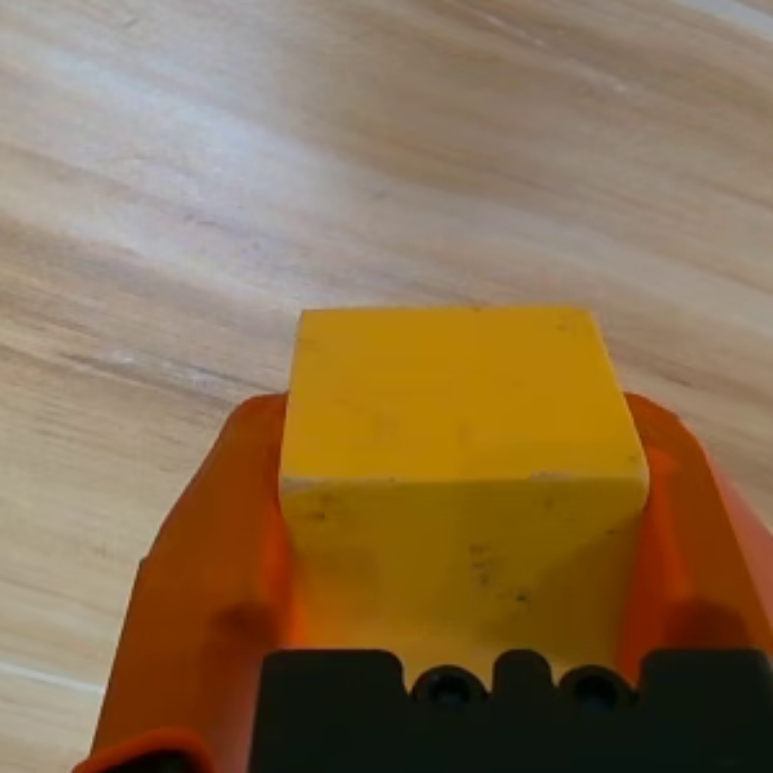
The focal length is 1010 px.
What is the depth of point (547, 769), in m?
0.073
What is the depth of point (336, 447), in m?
0.117
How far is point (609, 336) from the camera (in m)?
0.236
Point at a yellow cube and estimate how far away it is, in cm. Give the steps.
Position in the image: (462, 449)
Endpoints: (282, 495), (645, 490)
Apparent size = sqrt((645 - 282)^2 + (495 - 490)^2) = 363 px
Physical size: about 4.1 cm
Depth = focal length * physical size / apparent size = 1010 * 4.1 / 363 = 11.4 cm
